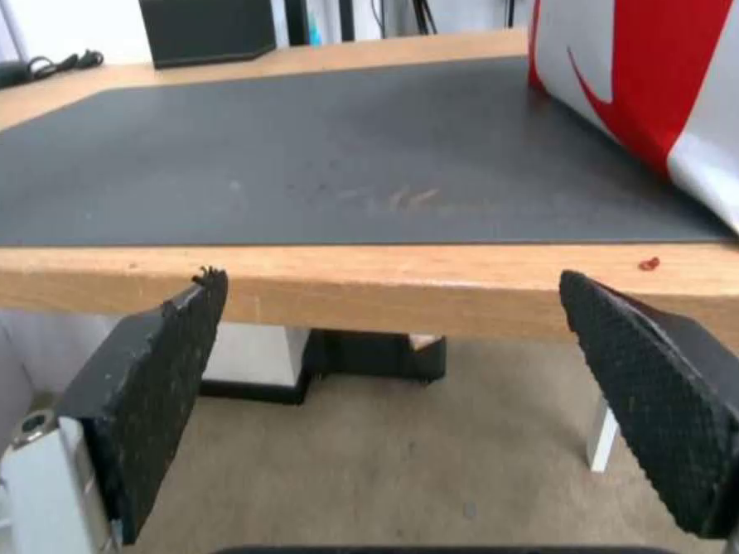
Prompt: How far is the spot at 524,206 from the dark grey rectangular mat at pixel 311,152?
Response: Approx. 183 mm

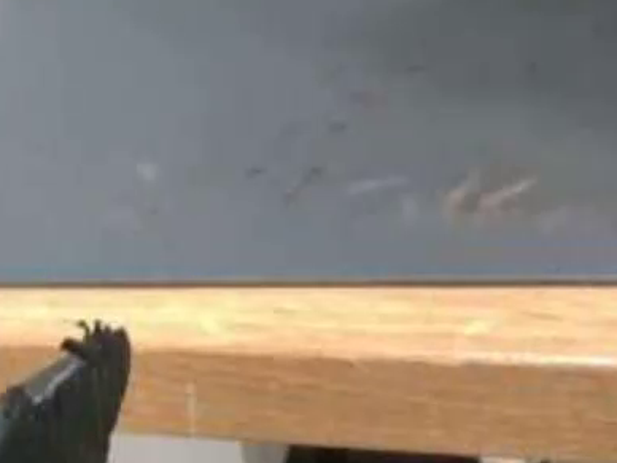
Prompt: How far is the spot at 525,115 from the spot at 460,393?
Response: Approx. 134 mm

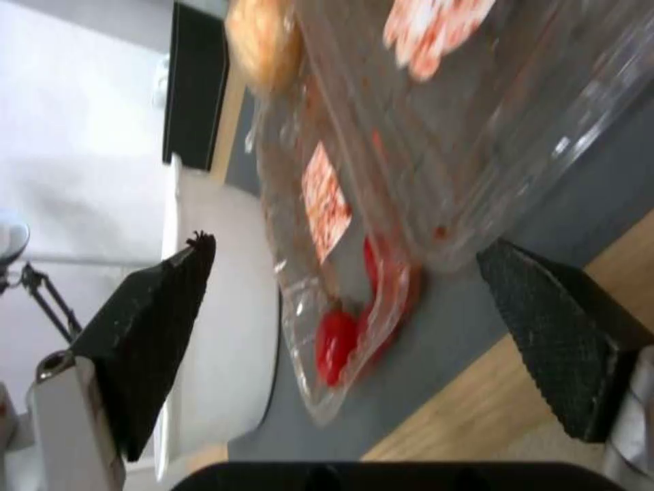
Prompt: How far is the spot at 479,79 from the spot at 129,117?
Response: Approx. 797 mm

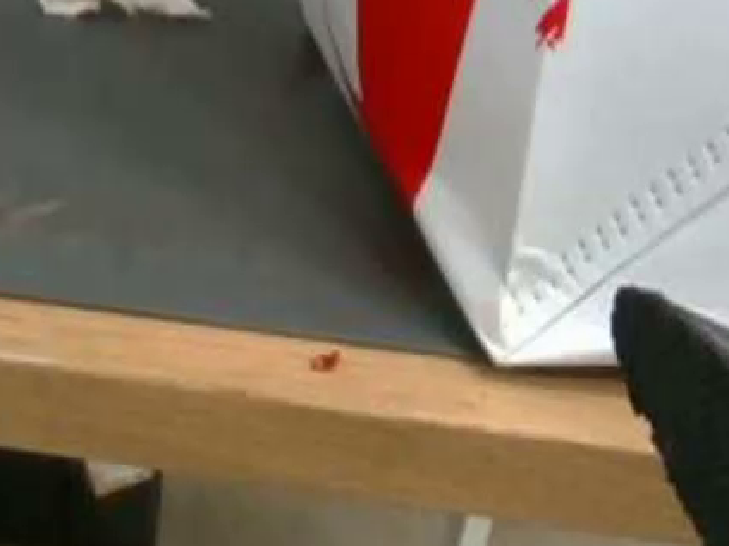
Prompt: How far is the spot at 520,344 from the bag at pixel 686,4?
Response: Approx. 81 mm

